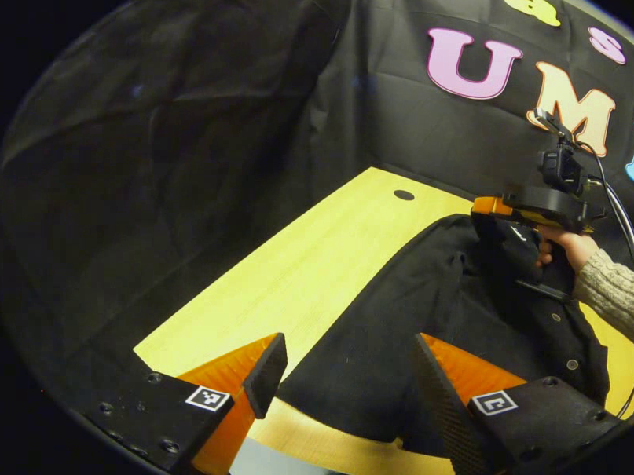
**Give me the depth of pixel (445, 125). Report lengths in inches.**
25.1in

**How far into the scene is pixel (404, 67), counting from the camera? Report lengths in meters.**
0.601m

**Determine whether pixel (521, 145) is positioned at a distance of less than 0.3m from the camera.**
no

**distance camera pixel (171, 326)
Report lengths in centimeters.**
22.7cm

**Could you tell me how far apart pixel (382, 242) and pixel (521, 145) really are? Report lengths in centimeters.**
64.6cm

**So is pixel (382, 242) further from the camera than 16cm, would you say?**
yes

